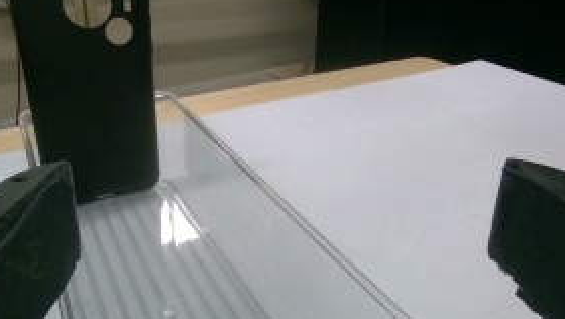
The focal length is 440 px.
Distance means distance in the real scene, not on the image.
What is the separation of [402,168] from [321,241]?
22.9 cm

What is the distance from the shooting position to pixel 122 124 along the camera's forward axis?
0.952ft

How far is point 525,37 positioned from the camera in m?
1.19

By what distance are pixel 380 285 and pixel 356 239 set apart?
0.140 feet

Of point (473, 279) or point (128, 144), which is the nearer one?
point (473, 279)

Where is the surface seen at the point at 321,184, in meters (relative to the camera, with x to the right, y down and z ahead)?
(0.030, 0.020, 0.356)

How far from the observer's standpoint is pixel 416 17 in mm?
1478

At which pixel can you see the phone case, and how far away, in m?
(85, 59), 0.261 m

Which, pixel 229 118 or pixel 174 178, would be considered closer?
pixel 174 178

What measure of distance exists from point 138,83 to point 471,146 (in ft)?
1.05

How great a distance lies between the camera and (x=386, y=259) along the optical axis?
285 millimetres

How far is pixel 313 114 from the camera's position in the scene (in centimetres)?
47.5

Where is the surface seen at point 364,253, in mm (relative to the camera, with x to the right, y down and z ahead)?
(52, 60, 288)

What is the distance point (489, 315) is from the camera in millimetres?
252

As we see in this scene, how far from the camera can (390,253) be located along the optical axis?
29.1 centimetres

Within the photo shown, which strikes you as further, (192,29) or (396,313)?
(192,29)

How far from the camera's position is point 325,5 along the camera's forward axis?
4.816 ft

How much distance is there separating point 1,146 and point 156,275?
0.840 ft

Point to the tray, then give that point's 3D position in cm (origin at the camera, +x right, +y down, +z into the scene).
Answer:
(216, 291), at (-3.8, 7.5, 24.7)
